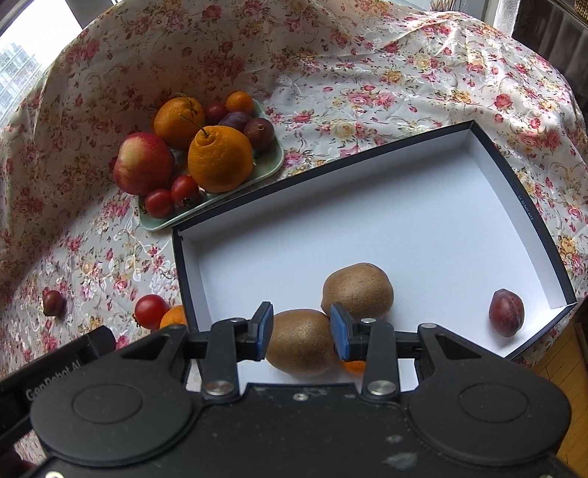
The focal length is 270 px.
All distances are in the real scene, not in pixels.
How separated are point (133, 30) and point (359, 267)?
14.82 inches

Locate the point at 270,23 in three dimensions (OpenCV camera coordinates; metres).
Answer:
(-0.035, -0.295, 0.294)

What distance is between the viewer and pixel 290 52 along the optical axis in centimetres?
34.1

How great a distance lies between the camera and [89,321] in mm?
266

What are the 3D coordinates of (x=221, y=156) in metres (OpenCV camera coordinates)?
(-0.068, -0.077, 0.246)

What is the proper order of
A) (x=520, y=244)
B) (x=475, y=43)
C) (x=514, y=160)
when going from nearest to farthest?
(x=520, y=244), (x=514, y=160), (x=475, y=43)

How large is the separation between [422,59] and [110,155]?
19.26 inches

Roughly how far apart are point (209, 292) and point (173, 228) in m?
0.068

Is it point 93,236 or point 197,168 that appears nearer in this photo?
point 197,168

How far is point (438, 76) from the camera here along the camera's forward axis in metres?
0.317

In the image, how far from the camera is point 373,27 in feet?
1.178

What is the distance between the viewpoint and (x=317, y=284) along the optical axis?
238 millimetres

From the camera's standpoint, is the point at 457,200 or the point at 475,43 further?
the point at 475,43

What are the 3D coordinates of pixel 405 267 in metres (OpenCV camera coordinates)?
(0.099, 0.025, 0.230)

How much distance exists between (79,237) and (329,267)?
0.360 m

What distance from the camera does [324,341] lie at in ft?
0.592

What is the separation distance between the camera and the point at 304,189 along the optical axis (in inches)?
9.98

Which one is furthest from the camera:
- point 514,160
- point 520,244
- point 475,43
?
point 475,43

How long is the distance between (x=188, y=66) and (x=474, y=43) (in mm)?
432

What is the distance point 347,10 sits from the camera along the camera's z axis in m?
0.340

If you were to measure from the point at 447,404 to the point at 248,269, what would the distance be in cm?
22.3

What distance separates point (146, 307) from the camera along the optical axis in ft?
0.762
